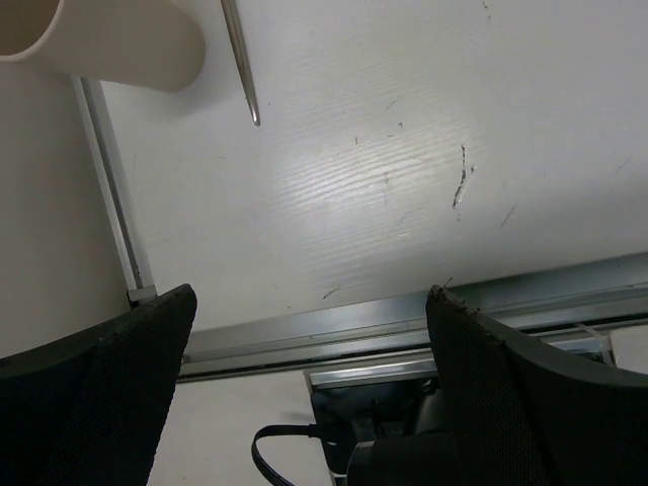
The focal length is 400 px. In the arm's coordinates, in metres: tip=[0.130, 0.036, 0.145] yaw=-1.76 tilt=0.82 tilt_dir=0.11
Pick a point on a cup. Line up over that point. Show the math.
Cup: at (102, 35)
Going straight down, the gripper lands at: (375, 251)
Offset right in the image ~ -0.134 m
Offset up in the image ~ 0.123 m
Image right, in the arm's axes = (cos(yaw), sin(yaw)) = (cos(-1.76), sin(-1.76)) = (-0.188, -0.982)
Image up, in the arm's axes = (-sin(yaw), cos(yaw)) = (0.982, -0.188)
Move = offset right * image right + offset up * image up = -0.134 * (-0.188, -0.982) + 0.123 * (0.982, -0.188) = (0.146, 0.108) m
New position = tip + move = (0.130, 0.036) + (0.146, 0.108) = (0.276, 0.144) m
Distance to move = sqrt(0.146**2 + 0.108**2) = 0.182 m
Lined up already (within 0.02 m)? 0.182 >= 0.02, so no
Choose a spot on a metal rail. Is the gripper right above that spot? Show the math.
Metal rail: at (405, 319)
Going straight down, the gripper lands at: (375, 251)
Offset right in the image ~ 0.022 m
Offset up in the image ~ -0.048 m
Image right, in the arm's axes = (cos(yaw), sin(yaw)) = (cos(-1.76), sin(-1.76)) = (-0.188, -0.982)
Image up, in the arm's axes = (-sin(yaw), cos(yaw)) = (0.982, -0.188)
Move = offset right * image right + offset up * image up = 0.022 * (-0.188, -0.982) + (-0.048) * (0.982, -0.188) = (-0.051, -0.013) m
New position = tip + move = (0.130, 0.036) + (-0.051, -0.013) = (0.079, 0.023) m
Distance to move = sqrt((-0.051)**2 + (-0.013)**2) = 0.053 m
Lined up (within 0.02 m)? 0.053 >= 0.02, so no
